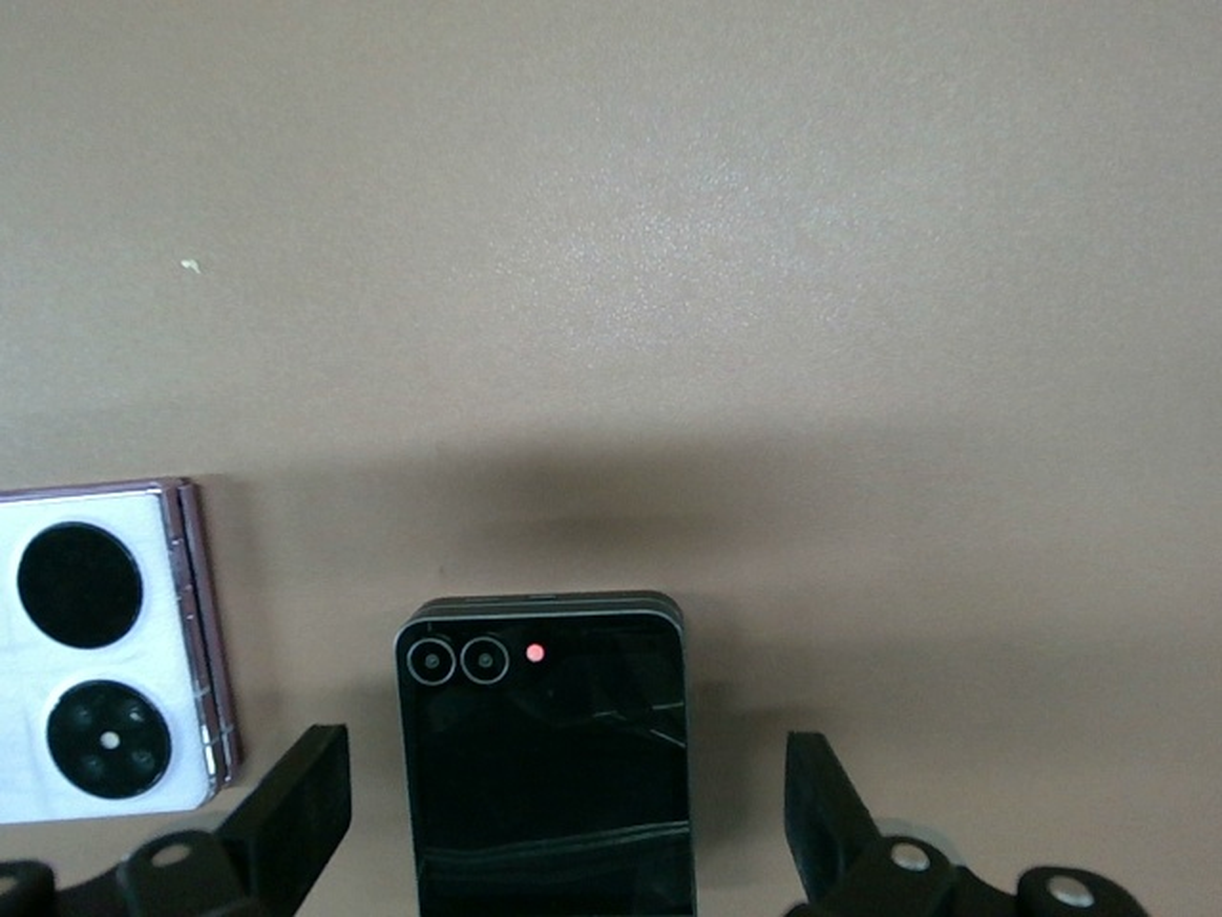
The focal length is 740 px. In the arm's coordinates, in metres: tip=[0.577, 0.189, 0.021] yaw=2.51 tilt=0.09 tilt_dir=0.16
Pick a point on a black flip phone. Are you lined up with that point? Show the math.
Black flip phone: pixel (547, 755)
Spot straight below the gripper: (578, 716)
Error right in the picture ≈ -0.007 m
Error up in the picture ≈ -0.010 m
Picture right, in the arm's axes = (cos(yaw), sin(yaw)) = (cos(2.51), sin(2.51)) = (-0.807, 0.590)
Picture up, in the arm's axes = (-sin(yaw), cos(yaw)) = (-0.590, -0.807)
Move = error right × picture right + error up × picture up = -0.007 × (-0.807, 0.590) + (-0.010) × (-0.590, -0.807) = (0.012, 0.004) m
New position = tip + move = (0.577, 0.189) + (0.012, 0.004) = (0.589, 0.193) m
Distance to move = √(0.012² + 0.004²) = 0.013 m
Lined up (within 0.02 m)? 0.013 < 0.02, so yes
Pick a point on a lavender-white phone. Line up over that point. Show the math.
Lavender-white phone: pixel (105, 650)
Spot straight below the gripper: (578, 716)
Error right in the picture ≈ -0.117 m
Error up in the picture ≈ 0.016 m
Picture right, in the arm's axes = (cos(yaw), sin(yaw)) = (cos(2.51), sin(2.51)) = (-0.807, 0.590)
Picture up, in the arm's axes = (-sin(yaw), cos(yaw)) = (-0.590, -0.807)
Move = error right × picture right + error up × picture up = -0.117 × (-0.807, 0.590) + 0.016 × (-0.590, -0.807) = (0.085, -0.082) m
New position = tip + move = (0.577, 0.189) + (0.085, -0.082) = (0.662, 0.107) m
Distance to move = √(0.085² + (-0.082)²) = 0.118 m
Already lined up (within 0.02 m)? 0.118 ≥ 0.02, so no
